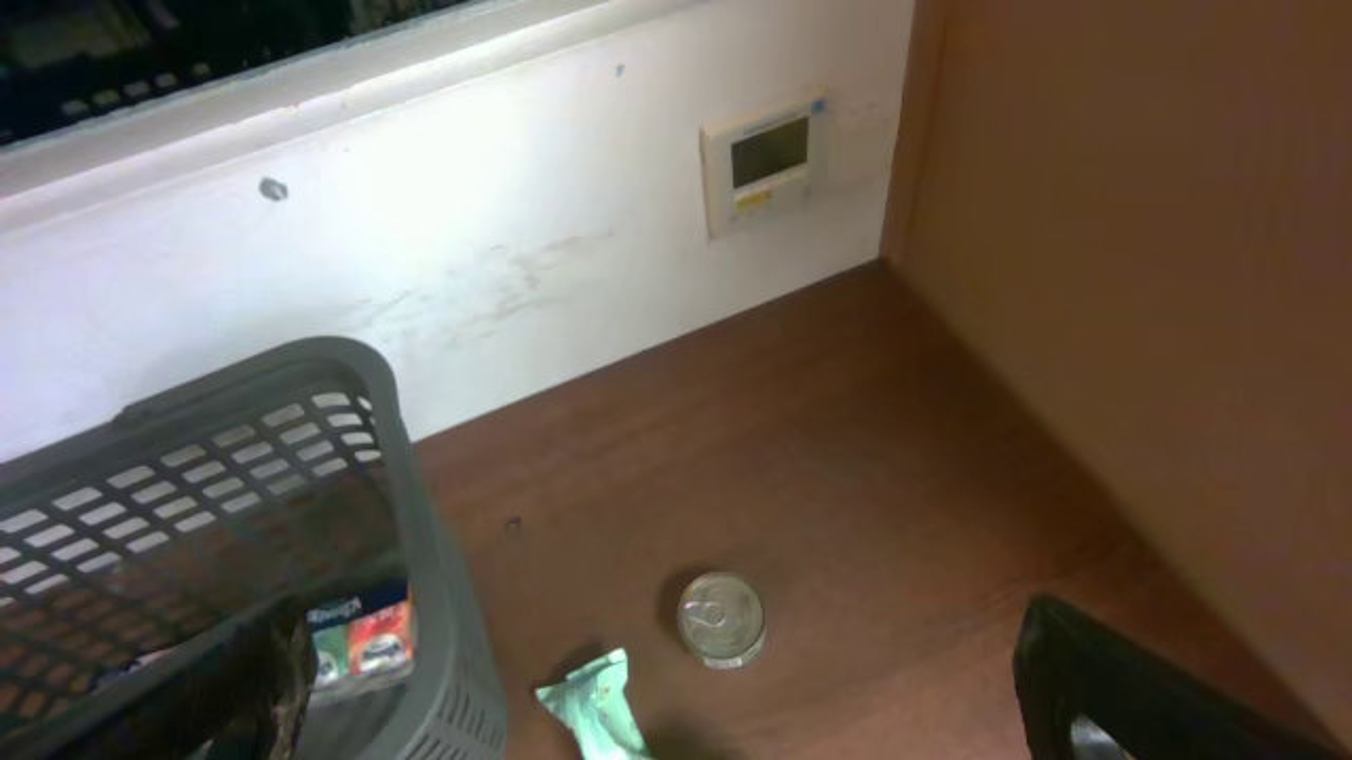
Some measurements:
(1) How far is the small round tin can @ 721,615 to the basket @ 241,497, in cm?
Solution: 39.9 centimetres or so.
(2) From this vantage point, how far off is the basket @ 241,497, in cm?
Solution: About 53.7 centimetres from the camera.
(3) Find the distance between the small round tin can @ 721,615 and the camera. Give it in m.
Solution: Its depth is about 0.582 metres.
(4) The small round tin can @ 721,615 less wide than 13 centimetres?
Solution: yes
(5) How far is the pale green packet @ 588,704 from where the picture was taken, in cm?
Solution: The depth is 53.4 centimetres.
